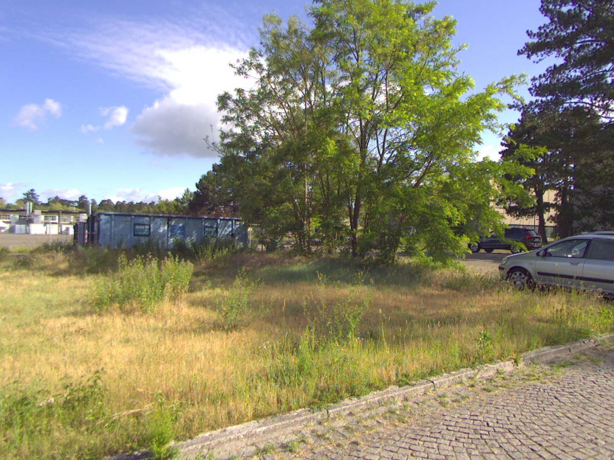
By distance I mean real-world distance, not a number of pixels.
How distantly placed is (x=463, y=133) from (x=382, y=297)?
4404 millimetres

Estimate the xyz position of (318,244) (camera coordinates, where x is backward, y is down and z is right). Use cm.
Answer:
(-1483, 50, 38)

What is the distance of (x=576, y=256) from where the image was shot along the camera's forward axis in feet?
32.5

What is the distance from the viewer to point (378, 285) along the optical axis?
1012cm

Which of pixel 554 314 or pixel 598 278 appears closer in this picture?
pixel 554 314

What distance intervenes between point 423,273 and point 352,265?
202 cm

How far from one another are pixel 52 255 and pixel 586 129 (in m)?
28.6

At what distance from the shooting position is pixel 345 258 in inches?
503

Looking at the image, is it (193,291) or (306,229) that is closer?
(193,291)

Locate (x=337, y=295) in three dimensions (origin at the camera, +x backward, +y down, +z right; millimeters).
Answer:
(-8814, 1327, 640)

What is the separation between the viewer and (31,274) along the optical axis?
415 inches

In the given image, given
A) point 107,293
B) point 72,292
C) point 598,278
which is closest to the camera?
point 107,293

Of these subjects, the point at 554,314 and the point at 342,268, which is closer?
the point at 554,314

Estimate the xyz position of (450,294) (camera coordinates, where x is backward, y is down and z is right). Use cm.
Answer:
(-945, 138, 321)

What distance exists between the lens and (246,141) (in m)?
15.0

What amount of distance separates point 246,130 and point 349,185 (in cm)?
448

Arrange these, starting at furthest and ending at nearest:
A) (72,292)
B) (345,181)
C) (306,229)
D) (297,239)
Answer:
1. (306,229)
2. (297,239)
3. (345,181)
4. (72,292)

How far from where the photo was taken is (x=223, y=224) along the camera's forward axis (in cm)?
1899

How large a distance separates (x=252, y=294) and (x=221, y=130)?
10.9 metres

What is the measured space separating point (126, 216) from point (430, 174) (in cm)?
1162

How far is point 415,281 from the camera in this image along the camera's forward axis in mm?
10479

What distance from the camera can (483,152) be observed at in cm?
1332

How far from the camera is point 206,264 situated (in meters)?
12.8
